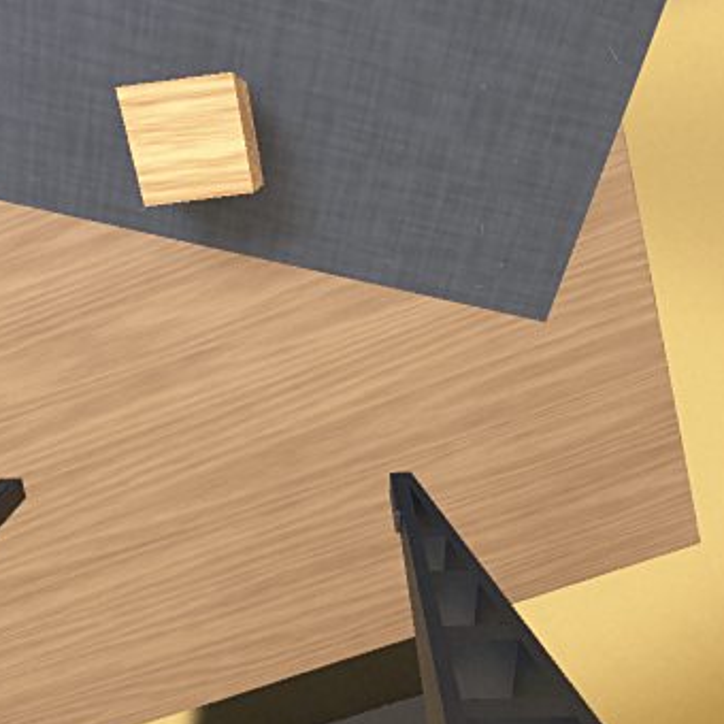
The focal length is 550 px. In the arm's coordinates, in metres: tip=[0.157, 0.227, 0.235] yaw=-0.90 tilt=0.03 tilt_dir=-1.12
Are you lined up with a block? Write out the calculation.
Block: at (192, 137)
Spot straight below the gripper: (260, 320)
Error right in the image ≈ -0.016 m
Error up in the image ≈ 0.086 m
Image right, in the arm's axes = (cos(yaw), sin(yaw)) = (cos(-0.90), sin(-0.90)) = (0.622, -0.783)
Image up, in the arm's axes = (-sin(yaw), cos(yaw)) = (0.783, 0.622)
Move = error right × image right + error up × image up = -0.016 × (0.622, -0.783) + 0.086 × (0.783, 0.622) = (0.057, 0.066) m
Target = tip + move = (0.157, 0.227) + (0.057, 0.066) = (0.214, 0.293) m
Length of the move = √(0.057² + 0.066²) = 0.087 m
Lined up (within 0.02 m)? 0.087 ≥ 0.02, so no
